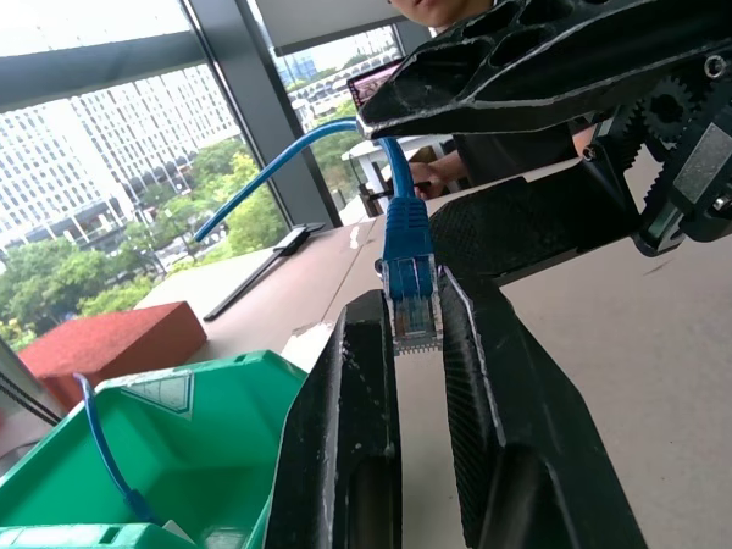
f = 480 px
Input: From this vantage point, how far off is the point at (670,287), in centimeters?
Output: Looks like 30.5 centimeters.
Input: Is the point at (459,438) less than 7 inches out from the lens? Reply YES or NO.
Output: YES
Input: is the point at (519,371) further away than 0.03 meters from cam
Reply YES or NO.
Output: YES
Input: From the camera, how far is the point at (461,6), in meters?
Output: 0.731 meters.
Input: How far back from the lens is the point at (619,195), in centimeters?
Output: Roughly 12.5 centimeters.
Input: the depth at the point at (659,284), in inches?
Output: About 12.2 inches from the camera.
